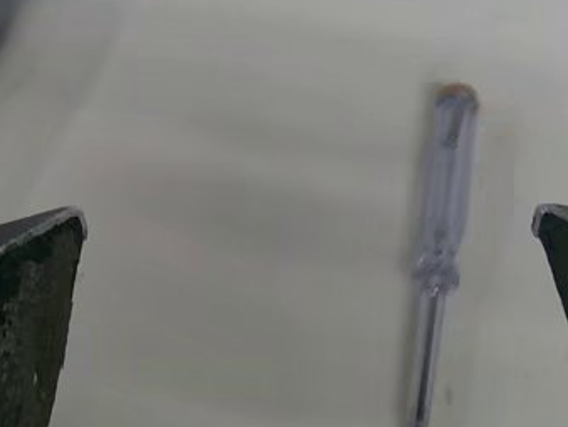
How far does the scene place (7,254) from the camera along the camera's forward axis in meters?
0.071

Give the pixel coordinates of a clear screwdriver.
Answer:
[434, 293]

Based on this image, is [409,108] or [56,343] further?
[409,108]

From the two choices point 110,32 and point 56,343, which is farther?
point 110,32

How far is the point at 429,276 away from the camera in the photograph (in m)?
0.194

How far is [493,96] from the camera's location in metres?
0.229

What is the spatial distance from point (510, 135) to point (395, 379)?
9.4cm

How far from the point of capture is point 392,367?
0.180 meters

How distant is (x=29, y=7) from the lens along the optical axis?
0.774ft

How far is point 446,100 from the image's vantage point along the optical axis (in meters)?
0.228

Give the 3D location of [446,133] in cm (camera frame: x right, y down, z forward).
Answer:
(5.3, -2.6, 22.0)

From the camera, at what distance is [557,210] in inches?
3.85

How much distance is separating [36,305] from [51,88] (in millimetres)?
160

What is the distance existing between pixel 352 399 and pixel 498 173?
89 mm

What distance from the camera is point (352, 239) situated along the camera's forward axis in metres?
0.199

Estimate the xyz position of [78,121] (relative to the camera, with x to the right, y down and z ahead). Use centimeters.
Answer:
(-6.9, -3.0, 21.4)

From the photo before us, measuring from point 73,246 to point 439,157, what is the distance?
0.483 feet
